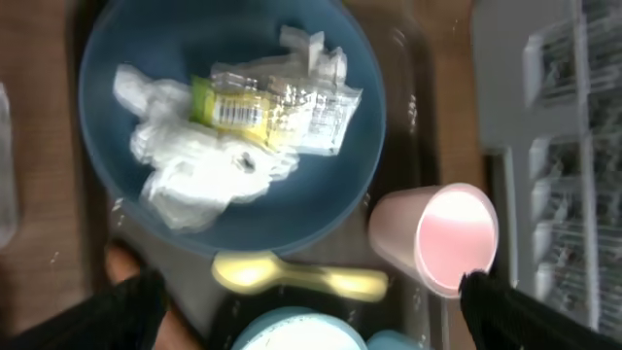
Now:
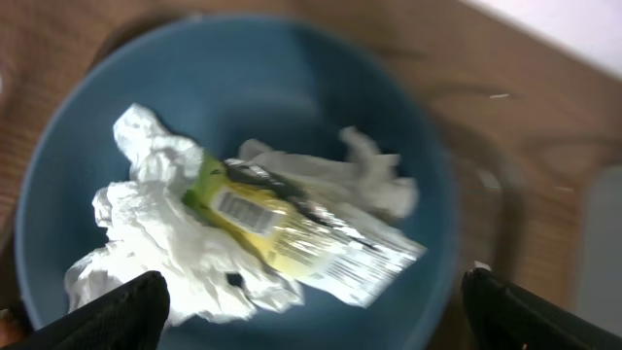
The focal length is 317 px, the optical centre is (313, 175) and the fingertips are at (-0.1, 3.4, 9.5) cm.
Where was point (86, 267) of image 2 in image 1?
[150, 192]
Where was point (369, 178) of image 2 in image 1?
[310, 56]
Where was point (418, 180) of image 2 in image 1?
[341, 46]
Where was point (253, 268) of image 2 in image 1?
[258, 152]
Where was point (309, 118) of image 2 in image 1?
[250, 29]
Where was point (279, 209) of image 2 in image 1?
[260, 101]
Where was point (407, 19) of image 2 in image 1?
out of view
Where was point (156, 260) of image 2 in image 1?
[195, 167]
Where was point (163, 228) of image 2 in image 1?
[189, 145]
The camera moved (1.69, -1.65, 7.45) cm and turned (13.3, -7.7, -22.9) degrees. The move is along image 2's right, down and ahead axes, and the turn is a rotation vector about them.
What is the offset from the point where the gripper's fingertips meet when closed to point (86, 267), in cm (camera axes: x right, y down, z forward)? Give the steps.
In image 1: (150, 192)
Lens distortion: small
Corrected for the turn = (150, 192) rotated by (-13.3, 7.7, 22.9) degrees = (189, 208)
Shift in x = 189 - 86 = 103 px
Pixels from centre = 189 - 313 = -124 px
Depth = (focal length · move right - pixels from centre · move ahead) / shift = (317 · 1.69 - (-124) · 7.45) / 103 = (535.73 - (-923.8)) / 103 = 1459.53 / 103 = 14.2 cm
Right of the camera ≈ -10.3 cm
Down from the camera ≈ 4.2 cm
From the fingertips = (right, down, depth) - fingertips = (-10.3, 4.2, 14.2) - (-0.1, 3.4, 9.5) = (-10.2, 0.8, 4.7) cm
Between the fingers? no
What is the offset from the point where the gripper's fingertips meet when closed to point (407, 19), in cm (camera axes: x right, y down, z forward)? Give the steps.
In image 1: out of view, so can't triangulate
Estimated depth ≈ 24.4 cm
Right of the camera = (x - centre x) · depth / focal length = (407 - 313) · 24.4 / 317 = 7.2 cm
Down from the camera = (y - centre y) · depth / focal length = (19 - 175) · 24.4 / 317 = -12.0 cm
From the fingertips = (right, down, depth) - fingertips = (7.2, -12.0, 24.4) - (-0.1, 3.4, 9.5) = (7.3, -15.4, 14.9) cm
Between the fingers? no
